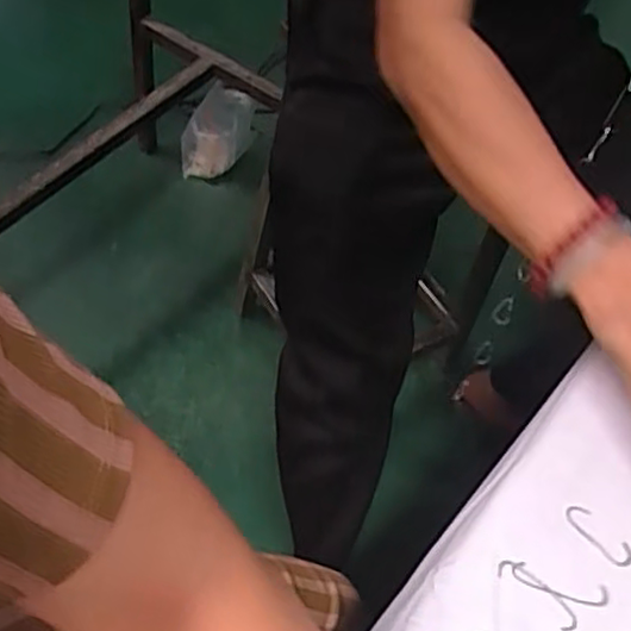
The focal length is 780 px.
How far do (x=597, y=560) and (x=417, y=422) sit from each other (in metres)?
0.87

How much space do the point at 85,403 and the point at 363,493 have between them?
0.78 metres

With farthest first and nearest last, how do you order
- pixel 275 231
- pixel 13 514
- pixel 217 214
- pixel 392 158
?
1. pixel 217 214
2. pixel 275 231
3. pixel 392 158
4. pixel 13 514

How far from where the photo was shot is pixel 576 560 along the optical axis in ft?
1.54

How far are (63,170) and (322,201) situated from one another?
56.1 cm

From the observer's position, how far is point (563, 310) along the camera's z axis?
41.73 inches

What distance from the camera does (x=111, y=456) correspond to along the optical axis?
10.47 inches

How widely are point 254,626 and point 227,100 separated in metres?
1.37

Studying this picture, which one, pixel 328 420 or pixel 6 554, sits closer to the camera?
pixel 6 554

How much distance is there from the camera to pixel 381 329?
0.91m

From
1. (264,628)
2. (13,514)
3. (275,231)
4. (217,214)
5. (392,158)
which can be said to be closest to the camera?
(13,514)

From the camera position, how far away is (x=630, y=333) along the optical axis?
48.5 cm

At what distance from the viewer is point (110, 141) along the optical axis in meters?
1.25

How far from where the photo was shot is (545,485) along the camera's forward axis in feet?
1.61

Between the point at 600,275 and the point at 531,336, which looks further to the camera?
the point at 531,336

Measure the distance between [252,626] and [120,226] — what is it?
1.36 meters

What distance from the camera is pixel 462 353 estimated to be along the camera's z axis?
4.462 feet

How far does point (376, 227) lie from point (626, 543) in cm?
45.6

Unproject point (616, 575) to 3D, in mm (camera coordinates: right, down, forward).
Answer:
(177, 154, 467)

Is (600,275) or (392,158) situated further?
(392,158)

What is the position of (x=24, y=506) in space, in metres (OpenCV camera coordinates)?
(-0.094, 0.061, 0.241)

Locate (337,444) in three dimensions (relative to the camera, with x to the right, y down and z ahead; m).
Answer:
(0.027, 0.162, 0.969)

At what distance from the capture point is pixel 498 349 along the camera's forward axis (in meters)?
1.15
